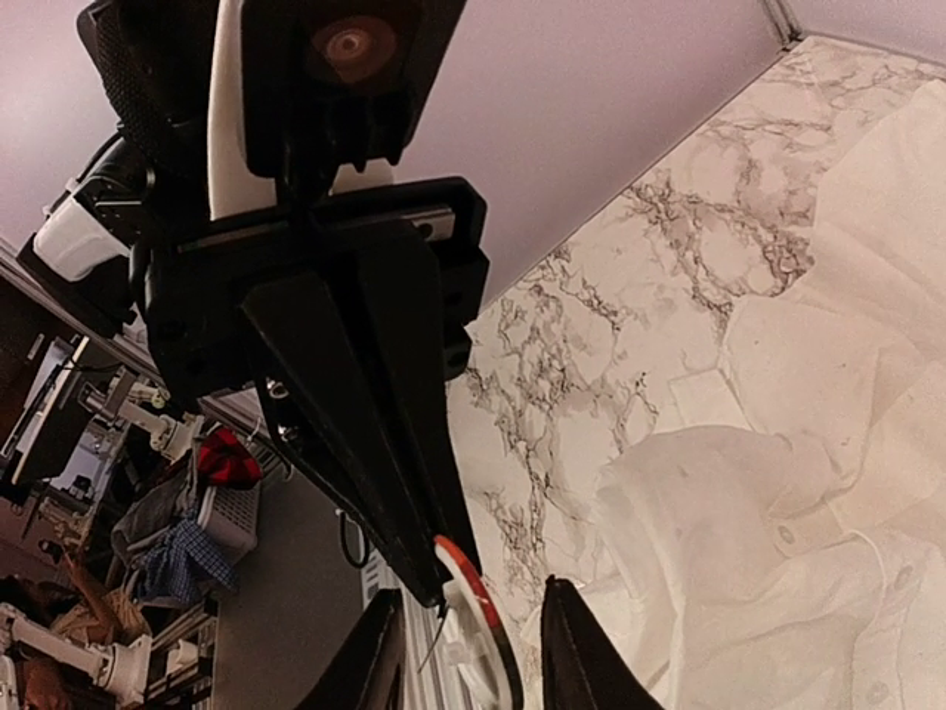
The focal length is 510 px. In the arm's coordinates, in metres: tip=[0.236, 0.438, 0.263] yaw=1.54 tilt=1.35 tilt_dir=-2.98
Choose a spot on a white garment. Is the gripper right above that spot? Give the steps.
White garment: pixel (803, 580)
Going straight down, the gripper lands at: (466, 609)
Error right in the picture ~ 0.054 m
Error up in the picture ~ 0.019 m
Picture right, in the arm's axes = (cos(yaw), sin(yaw)) = (cos(1.54), sin(1.54)) = (0.031, 1.000)
Picture up, in the arm's axes = (-sin(yaw), cos(yaw)) = (-1.000, 0.031)
Move = error right * picture right + error up * picture up = 0.054 * (0.031, 1.000) + 0.019 * (-1.000, 0.031) = (-0.017, 0.055) m
New position = tip + move = (0.236, 0.438) + (-0.017, 0.055) = (0.219, 0.493) m
Distance to move = sqrt((-0.017)**2 + 0.055**2) = 0.058 m
Lined up (within 0.02 m)? 0.058 >= 0.02, so no
